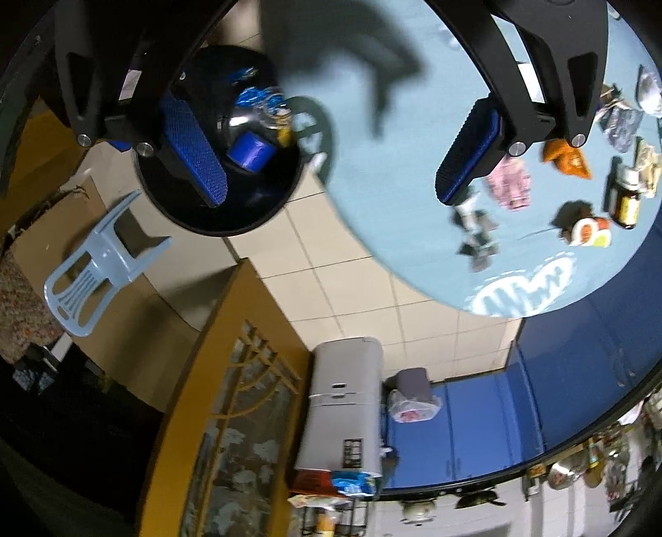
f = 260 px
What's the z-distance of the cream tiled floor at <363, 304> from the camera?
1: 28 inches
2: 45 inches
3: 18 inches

2

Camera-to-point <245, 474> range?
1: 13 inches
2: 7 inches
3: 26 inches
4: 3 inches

3

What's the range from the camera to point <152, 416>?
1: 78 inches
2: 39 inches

2

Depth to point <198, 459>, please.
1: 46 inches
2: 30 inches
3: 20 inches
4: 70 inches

3

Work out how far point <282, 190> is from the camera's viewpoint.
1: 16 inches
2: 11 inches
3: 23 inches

2

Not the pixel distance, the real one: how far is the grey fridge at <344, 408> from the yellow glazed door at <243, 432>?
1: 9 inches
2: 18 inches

2

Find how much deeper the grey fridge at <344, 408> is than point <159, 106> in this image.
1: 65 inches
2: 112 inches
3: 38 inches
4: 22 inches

3

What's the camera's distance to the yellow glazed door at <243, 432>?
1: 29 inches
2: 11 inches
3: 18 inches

1

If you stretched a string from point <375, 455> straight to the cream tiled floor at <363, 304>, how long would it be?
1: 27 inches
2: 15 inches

1

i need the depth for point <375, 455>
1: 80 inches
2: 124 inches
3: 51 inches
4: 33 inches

4

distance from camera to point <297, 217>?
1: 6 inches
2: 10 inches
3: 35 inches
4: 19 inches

3

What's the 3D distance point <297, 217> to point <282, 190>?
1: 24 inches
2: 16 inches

1

